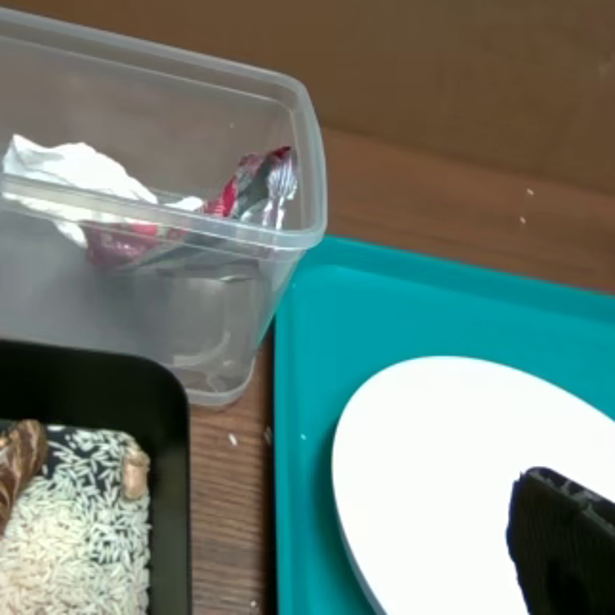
- Figure out the distance from the fingertips to the rice located at (65, 566). A rough figure will do.
- 159 mm
- how far is the teal tray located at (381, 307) off the gripper centerline, left or right? A rough figure will do.
- Right by 105 mm
- Along the gripper's pointing direction, how far is the fingertip plane from the teal tray? A rough figure will do.
- 274 mm
